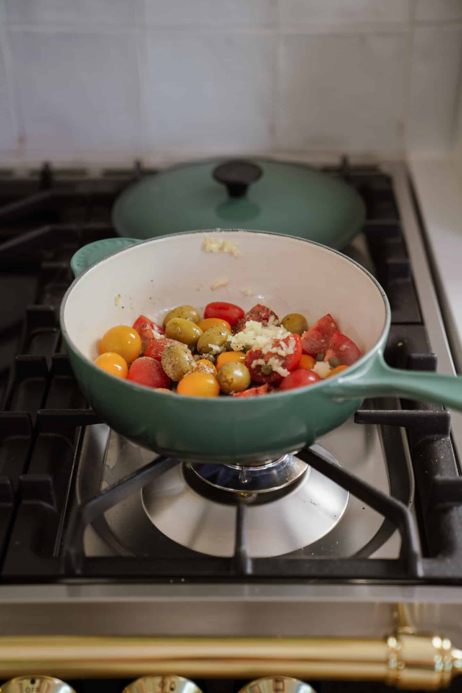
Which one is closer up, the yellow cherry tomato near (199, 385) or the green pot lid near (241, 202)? the yellow cherry tomato
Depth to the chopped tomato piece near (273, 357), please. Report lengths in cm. 80.3 cm
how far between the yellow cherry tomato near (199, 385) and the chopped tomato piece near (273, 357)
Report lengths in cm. 6.3 cm
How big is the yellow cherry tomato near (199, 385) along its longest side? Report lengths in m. 0.031 m
